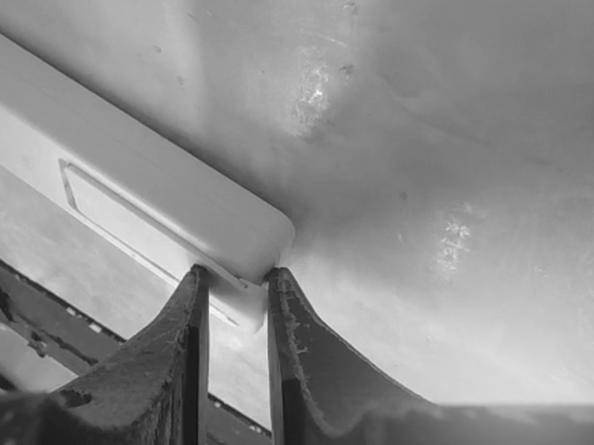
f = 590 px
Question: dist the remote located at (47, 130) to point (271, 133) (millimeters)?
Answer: 58

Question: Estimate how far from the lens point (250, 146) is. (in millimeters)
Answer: 137

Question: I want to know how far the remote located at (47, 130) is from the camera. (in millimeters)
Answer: 142

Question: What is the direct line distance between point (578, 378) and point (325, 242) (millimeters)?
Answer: 63

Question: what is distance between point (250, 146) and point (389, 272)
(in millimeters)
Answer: 44

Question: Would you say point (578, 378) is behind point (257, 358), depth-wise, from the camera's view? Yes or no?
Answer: No

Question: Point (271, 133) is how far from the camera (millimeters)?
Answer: 130

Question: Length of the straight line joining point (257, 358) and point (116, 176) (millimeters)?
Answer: 115

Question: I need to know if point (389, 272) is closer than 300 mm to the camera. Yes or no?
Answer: Yes

